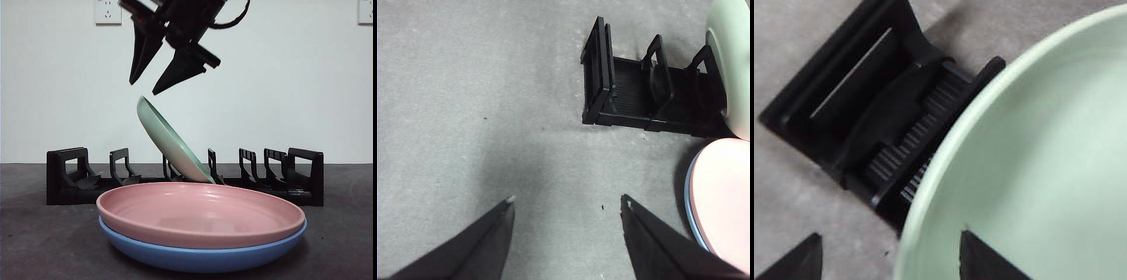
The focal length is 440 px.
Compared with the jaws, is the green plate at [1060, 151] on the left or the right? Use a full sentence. Relative to my fingers, the green plate at [1060, 151] is on my right.
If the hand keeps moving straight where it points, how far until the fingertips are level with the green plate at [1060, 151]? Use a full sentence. In the gripper's forward direction, the gap from the tips to the green plate at [1060, 151] measures 64 mm.
